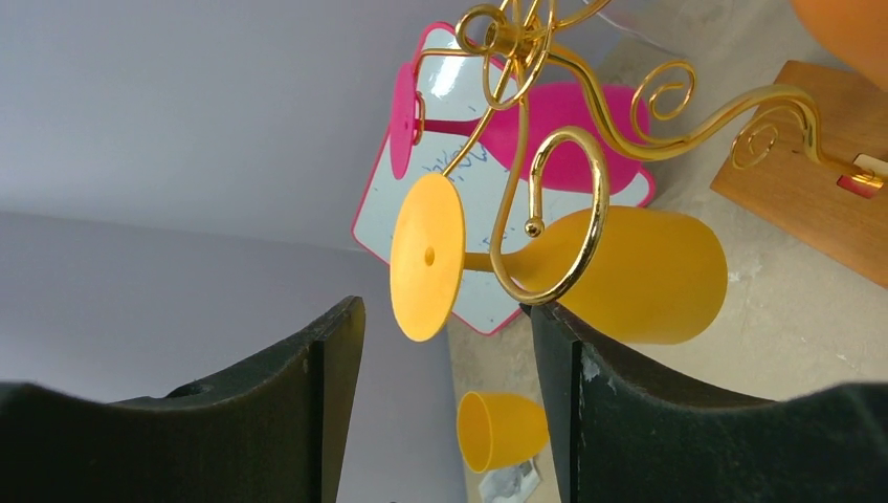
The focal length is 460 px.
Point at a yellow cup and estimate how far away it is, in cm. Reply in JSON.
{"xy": [501, 419], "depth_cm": 48.1}
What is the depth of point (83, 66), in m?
0.54
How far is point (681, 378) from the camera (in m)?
0.08
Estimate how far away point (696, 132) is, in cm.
25.3
